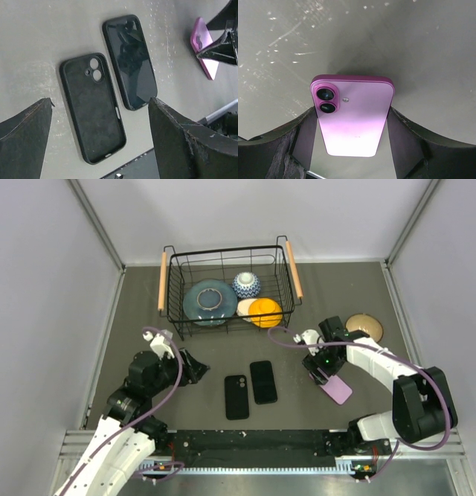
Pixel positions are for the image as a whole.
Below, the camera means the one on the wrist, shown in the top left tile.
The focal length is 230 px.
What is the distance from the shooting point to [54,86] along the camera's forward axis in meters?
0.29

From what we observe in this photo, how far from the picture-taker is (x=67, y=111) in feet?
1.00

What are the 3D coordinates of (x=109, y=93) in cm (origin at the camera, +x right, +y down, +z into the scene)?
(-1.5, 0.6, 34.9)

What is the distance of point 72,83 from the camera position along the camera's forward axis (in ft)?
1.00

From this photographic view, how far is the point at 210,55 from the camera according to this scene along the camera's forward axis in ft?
1.50

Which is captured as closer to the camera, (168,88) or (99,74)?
(99,74)

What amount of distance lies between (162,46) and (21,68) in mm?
274

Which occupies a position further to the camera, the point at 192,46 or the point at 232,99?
the point at 232,99

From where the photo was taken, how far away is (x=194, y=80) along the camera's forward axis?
0.51 meters

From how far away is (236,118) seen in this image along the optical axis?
55.3 centimetres

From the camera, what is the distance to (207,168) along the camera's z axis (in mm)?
71

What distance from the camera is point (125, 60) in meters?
0.36

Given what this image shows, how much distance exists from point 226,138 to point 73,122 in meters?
0.25

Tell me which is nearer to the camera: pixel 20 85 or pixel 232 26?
pixel 20 85

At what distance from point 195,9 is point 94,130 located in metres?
0.37

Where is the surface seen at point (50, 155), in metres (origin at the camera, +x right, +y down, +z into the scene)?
(-0.088, 0.085, 0.289)

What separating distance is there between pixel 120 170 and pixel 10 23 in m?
0.27

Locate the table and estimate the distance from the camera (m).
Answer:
(25, 39), 0.267 m
